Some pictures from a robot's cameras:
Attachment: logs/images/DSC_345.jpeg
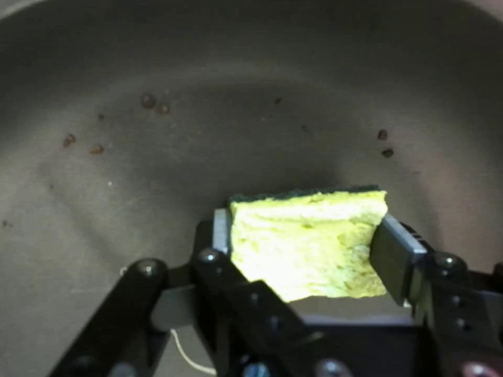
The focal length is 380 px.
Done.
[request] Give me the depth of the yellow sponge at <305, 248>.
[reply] 15.8 centimeters
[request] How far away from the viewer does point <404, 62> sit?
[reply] 15.4 centimeters
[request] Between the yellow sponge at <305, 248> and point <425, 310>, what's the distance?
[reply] 5.8 centimeters
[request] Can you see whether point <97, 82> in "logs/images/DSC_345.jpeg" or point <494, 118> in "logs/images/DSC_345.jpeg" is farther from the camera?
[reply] point <494, 118> in "logs/images/DSC_345.jpeg"
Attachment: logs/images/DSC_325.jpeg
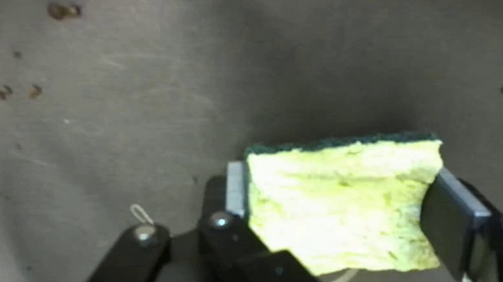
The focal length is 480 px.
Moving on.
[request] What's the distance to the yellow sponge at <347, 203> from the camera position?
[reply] 15.6 centimeters
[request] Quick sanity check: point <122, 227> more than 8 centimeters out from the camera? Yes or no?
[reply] yes
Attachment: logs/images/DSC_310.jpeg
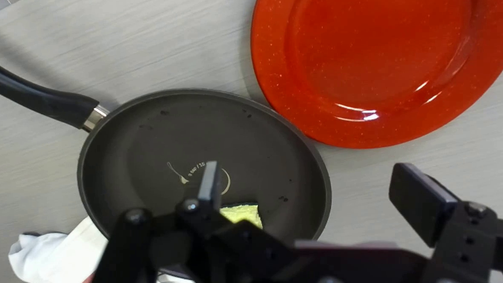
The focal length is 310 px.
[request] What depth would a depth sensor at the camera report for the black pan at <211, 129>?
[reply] 39.4 centimeters
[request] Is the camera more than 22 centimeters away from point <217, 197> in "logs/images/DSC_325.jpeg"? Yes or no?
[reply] no
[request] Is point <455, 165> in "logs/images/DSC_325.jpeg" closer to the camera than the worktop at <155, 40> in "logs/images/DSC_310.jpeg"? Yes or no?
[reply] yes
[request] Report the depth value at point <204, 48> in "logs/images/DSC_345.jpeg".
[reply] 14.1 centimeters
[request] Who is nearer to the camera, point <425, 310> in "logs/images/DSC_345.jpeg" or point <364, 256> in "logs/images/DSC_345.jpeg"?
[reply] point <425, 310> in "logs/images/DSC_345.jpeg"
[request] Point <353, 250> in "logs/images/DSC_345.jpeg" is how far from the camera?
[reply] 16.0 centimeters
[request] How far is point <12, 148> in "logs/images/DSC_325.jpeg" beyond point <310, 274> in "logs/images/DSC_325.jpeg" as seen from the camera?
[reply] 8.0 centimeters
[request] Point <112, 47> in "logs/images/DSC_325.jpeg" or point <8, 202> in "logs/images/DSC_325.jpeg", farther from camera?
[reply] point <8, 202> in "logs/images/DSC_325.jpeg"
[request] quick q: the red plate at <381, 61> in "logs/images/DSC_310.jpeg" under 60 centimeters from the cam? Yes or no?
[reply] yes
